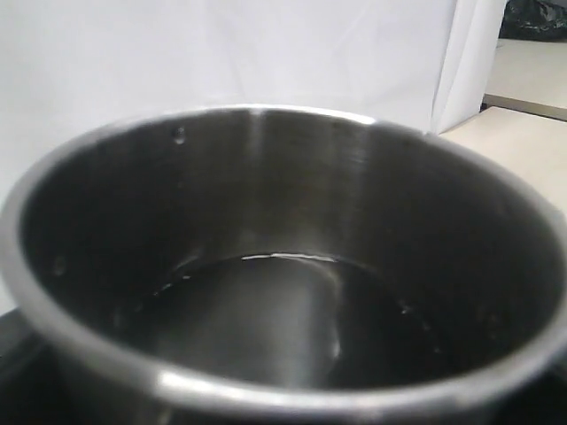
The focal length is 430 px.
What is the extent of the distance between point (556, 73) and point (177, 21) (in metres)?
1.027

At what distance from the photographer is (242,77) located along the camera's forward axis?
45.9 cm

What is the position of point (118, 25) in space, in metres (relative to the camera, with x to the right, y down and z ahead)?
(-0.133, -0.136, 0.356)

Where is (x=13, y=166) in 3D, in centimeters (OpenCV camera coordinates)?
(-20.4, -2.0, 33.5)

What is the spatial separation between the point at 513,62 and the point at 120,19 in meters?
1.134

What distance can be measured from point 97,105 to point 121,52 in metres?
0.049

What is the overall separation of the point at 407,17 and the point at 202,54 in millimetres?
344

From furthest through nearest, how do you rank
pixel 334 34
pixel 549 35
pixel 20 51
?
pixel 549 35 → pixel 334 34 → pixel 20 51

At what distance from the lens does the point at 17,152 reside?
333 mm

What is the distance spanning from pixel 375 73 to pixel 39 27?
43.2 centimetres

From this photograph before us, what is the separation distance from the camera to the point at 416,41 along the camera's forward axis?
658 mm

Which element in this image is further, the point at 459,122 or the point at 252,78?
the point at 459,122

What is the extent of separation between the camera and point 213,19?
41.4 centimetres

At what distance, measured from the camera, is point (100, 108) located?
0.366m

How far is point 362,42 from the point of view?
1.891 ft

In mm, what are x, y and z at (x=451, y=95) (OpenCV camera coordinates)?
(300, -173, 778)

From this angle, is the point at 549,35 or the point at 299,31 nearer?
the point at 299,31

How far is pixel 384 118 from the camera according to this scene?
67.5 centimetres

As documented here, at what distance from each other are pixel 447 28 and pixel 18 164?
2.091 feet

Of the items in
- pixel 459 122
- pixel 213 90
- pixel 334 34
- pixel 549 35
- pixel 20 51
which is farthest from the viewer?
pixel 549 35

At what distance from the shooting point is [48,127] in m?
0.343

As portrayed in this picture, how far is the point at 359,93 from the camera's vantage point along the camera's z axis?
0.609 m

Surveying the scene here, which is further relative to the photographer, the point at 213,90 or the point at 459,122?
the point at 459,122
